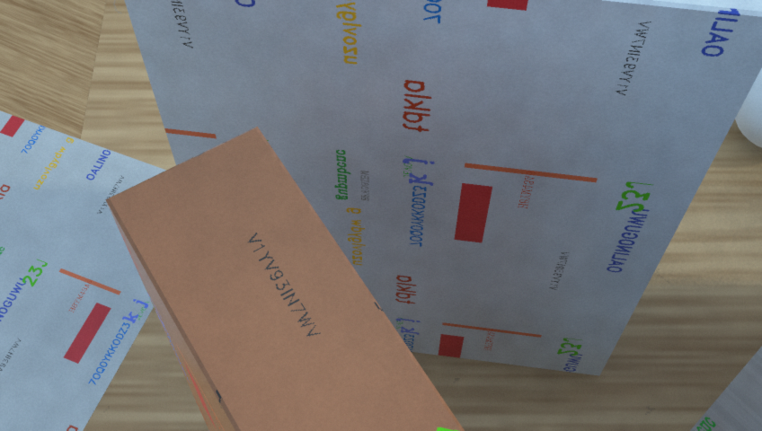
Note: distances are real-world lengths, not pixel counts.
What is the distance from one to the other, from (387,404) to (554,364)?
0.22 meters

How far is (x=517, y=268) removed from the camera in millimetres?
332

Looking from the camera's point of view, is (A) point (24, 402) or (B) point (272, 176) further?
(A) point (24, 402)

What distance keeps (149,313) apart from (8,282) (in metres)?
0.06

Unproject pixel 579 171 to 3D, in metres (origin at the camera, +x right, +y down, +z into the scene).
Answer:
(0.055, -0.012, 0.279)

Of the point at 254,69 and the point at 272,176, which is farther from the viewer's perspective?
the point at 254,69

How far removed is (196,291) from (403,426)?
50 mm

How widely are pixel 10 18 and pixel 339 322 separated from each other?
0.36 meters

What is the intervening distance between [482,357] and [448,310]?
43 millimetres

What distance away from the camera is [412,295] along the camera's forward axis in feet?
1.18

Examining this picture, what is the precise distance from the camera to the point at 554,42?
23.4 centimetres

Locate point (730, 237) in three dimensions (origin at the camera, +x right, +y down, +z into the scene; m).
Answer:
(0.151, 0.010, 0.434)

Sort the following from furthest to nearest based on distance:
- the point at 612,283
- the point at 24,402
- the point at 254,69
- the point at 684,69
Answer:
1. the point at 24,402
2. the point at 612,283
3. the point at 254,69
4. the point at 684,69

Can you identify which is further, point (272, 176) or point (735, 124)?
point (735, 124)

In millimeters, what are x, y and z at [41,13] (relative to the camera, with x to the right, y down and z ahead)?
(-169, -101, 497)

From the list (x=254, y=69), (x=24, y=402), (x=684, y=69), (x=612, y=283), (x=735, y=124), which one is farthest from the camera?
(x=735, y=124)

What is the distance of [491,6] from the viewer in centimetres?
22.7

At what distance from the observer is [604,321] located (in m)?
0.36

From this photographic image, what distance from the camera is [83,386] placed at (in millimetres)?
398

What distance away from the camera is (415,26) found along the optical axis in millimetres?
236

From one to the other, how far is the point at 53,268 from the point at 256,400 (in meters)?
0.26

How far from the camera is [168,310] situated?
19.9 cm

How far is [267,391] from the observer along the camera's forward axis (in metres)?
0.19
